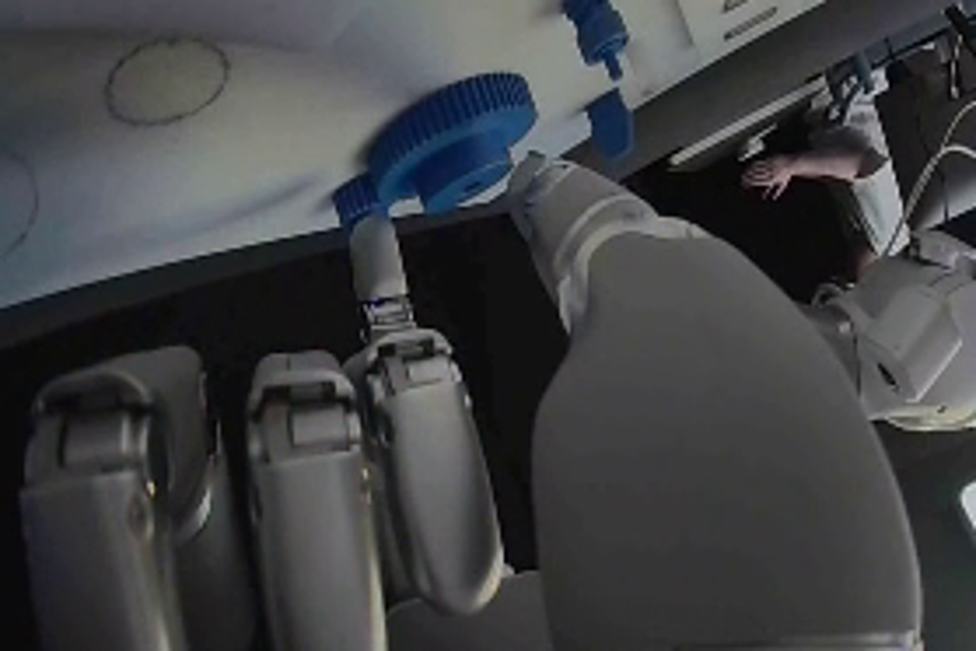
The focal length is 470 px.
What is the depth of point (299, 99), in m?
0.099
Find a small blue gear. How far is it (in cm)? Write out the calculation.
Pixel: (456, 141)
Edge pixels: (377, 187), (532, 99)
Apparent size = √((532 − 377)² + (187 − 99)²) = 178 px
True size ≈ 5.5 cm
Distance = focal length × true size ÷ apparent size = 470 × 5.5 ÷ 178 = 14.5 cm
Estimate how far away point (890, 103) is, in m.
1.028
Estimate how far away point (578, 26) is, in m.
0.118
